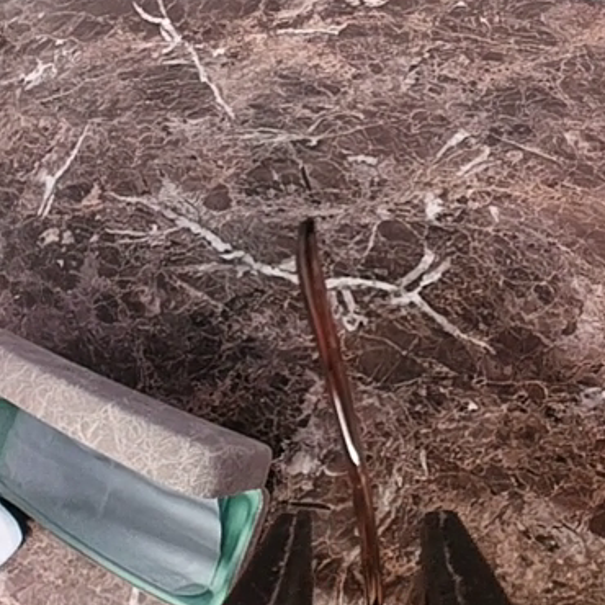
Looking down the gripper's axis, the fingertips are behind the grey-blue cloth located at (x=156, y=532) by 8.0 centimeters.
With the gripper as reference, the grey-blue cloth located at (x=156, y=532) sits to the left.
